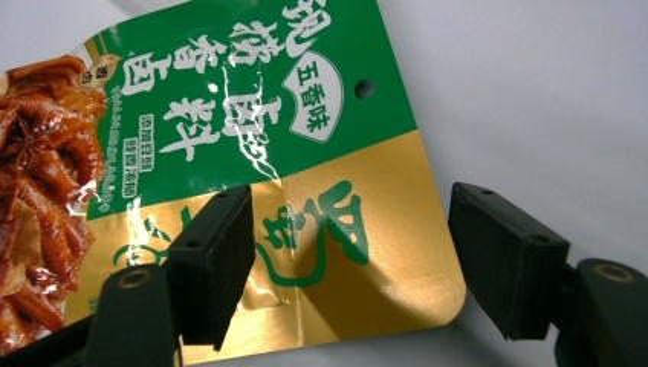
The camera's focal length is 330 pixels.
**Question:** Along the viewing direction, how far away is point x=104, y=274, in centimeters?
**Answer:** 12.6

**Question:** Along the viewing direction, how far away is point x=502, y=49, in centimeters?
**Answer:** 13.3

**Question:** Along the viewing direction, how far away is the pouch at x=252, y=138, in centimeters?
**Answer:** 13.2

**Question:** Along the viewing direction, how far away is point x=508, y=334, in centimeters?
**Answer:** 7.1

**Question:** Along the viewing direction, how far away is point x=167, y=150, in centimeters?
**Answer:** 13.6

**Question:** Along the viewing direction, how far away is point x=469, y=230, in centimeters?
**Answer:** 8.4

